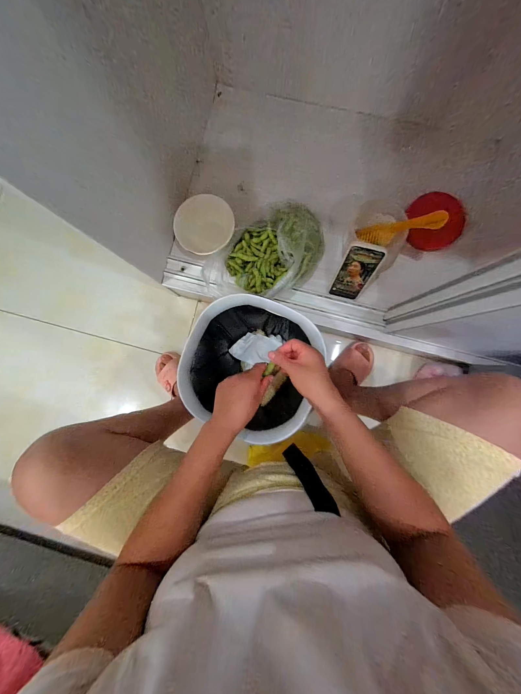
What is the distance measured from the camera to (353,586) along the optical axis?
0.207 metres

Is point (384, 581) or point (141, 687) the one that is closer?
point (141, 687)

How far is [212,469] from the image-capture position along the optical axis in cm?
34.5

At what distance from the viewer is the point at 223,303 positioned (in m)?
0.469

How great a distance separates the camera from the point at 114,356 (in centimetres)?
94.1

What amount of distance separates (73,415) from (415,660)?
116.2 centimetres

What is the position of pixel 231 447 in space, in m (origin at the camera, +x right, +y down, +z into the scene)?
(-0.103, 0.362, 0.854)

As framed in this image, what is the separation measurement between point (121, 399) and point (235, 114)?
41.08 inches

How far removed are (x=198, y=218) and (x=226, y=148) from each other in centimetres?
26.7

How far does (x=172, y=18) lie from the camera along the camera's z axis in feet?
1.741

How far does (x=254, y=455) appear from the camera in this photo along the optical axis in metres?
0.740

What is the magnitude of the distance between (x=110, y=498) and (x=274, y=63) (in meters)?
0.996

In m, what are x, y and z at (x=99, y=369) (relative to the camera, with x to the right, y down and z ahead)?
(-0.637, 0.091, 0.938)

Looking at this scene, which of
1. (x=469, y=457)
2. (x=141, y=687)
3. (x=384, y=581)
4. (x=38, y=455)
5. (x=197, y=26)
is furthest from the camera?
(x=197, y=26)

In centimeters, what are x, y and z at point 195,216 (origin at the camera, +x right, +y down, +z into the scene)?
(-17.1, -33.9, 62.0)

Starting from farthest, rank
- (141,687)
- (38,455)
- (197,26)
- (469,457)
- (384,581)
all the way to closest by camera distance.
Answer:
(197,26)
(38,455)
(469,457)
(384,581)
(141,687)

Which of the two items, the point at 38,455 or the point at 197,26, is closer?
the point at 38,455

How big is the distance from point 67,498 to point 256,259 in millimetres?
604

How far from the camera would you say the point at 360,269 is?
537 mm

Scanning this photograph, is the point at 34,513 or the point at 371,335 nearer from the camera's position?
the point at 34,513

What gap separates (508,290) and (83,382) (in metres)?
1.237

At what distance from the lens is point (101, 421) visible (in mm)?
459

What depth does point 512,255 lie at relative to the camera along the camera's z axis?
303 millimetres
